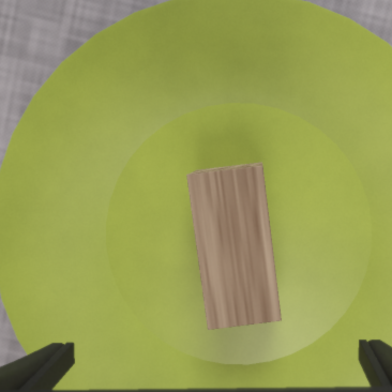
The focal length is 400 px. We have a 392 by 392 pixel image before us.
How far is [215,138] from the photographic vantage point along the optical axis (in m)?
0.23

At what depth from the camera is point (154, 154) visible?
235mm

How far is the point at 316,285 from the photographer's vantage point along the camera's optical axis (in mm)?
231

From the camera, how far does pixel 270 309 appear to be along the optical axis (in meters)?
0.20

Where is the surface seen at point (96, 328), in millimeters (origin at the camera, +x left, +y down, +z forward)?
(54, 75, 248)

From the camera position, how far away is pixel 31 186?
0.778ft

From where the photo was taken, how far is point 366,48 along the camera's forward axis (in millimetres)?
197

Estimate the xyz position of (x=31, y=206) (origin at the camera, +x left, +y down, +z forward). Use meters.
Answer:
(0.087, 0.005, 0.239)

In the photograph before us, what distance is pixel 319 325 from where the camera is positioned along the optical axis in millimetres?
234

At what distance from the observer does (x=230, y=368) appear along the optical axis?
24.4 centimetres

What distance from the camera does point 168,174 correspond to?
9.26 inches
